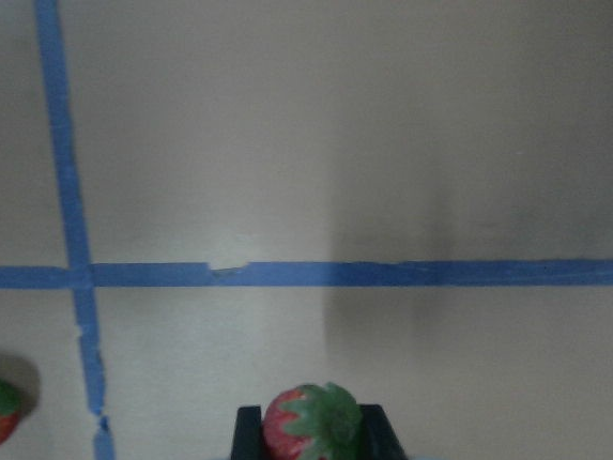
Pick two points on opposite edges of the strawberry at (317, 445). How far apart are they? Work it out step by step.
Actual size ≈ 2.6 cm
Opposite edges: (266, 448), (360, 443)
Size in the image = √((360 - 266)² + (448 - 443)²) = 94 px
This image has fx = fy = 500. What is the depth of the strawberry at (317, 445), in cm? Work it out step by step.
Distance = focal length × actual size / size in the image = 500 × 2.6 / 94 = 13.8 cm
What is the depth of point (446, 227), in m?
0.185
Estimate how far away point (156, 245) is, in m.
0.200
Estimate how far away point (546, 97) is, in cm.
17.2
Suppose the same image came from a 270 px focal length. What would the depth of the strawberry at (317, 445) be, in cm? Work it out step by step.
Distance = focal length × actual size / size in the image = 270 × 2.6 / 94 = 7.5 cm
